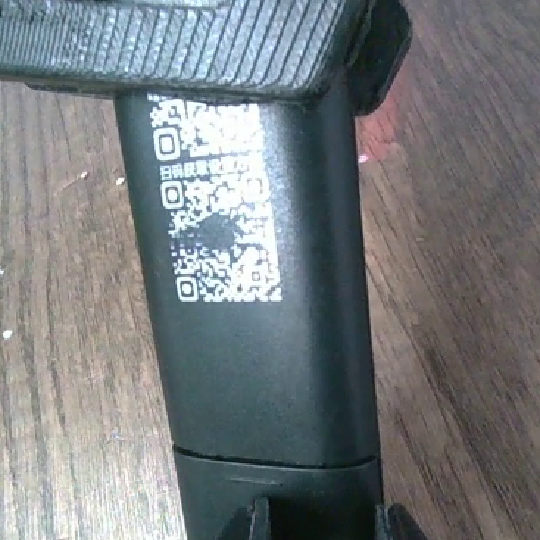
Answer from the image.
### How big is the white printed code label along its longest side, in millimetres? No need to be exact. Use a full sentence.
The longest side of the white printed code label is approximately 28 mm.

